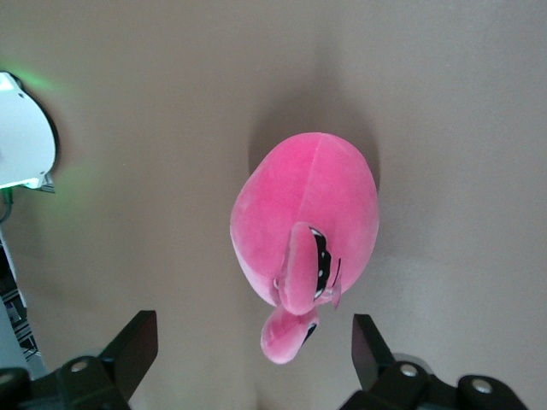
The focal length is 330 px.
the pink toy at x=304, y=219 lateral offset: Right 33 millimeters.
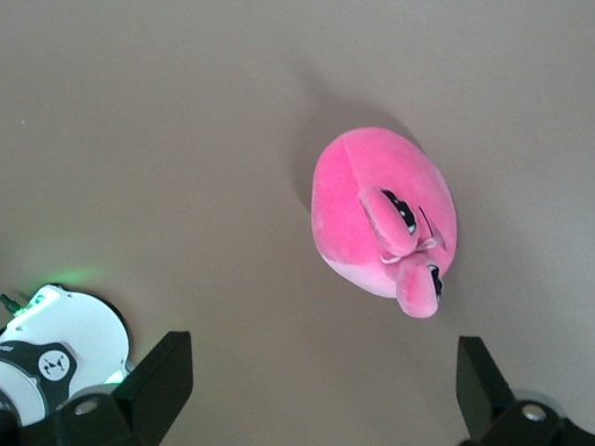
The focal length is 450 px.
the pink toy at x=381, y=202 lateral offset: Right 33 millimeters.
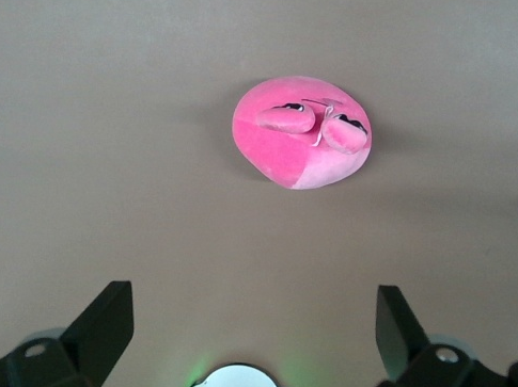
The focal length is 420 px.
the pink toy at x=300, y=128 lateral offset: Right 31 millimeters.
